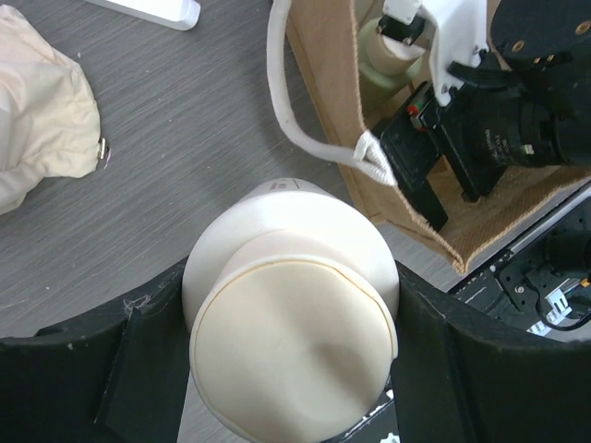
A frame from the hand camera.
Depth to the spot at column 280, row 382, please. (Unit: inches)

3.6

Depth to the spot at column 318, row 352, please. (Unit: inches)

3.6

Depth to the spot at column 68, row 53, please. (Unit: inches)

16.0

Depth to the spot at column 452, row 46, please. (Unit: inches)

8.4

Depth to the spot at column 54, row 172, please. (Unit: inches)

15.3

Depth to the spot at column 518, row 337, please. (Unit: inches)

2.8

